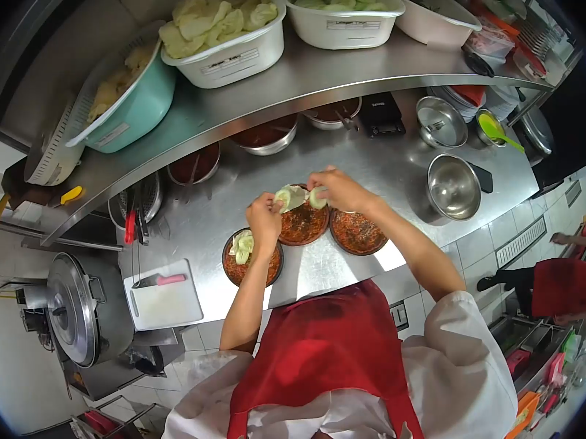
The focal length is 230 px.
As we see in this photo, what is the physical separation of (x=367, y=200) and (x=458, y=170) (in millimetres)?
395

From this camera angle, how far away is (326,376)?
202mm

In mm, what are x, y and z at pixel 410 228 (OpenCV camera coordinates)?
(211, 15, 366)

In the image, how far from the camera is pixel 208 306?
0.614 m

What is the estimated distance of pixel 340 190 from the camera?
1.319ft

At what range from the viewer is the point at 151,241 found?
67.7cm

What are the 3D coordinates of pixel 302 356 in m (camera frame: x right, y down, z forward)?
(0.013, 0.178, 0.253)

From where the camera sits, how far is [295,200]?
2.037 feet

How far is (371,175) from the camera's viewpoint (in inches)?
25.33

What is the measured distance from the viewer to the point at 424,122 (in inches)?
23.41

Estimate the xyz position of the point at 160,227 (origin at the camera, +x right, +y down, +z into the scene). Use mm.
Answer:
(-456, 26, 683)

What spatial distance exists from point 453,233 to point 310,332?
0.554 meters

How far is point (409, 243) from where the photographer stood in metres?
0.350

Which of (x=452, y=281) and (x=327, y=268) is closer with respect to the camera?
(x=452, y=281)

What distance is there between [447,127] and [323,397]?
2.765 ft

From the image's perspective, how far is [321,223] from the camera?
602mm

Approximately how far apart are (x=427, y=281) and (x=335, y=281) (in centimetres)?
28.4

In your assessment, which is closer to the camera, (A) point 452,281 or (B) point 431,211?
(A) point 452,281

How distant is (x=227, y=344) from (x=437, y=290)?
1.343 feet

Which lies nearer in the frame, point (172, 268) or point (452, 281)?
point (452, 281)

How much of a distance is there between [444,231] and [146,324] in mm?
1068
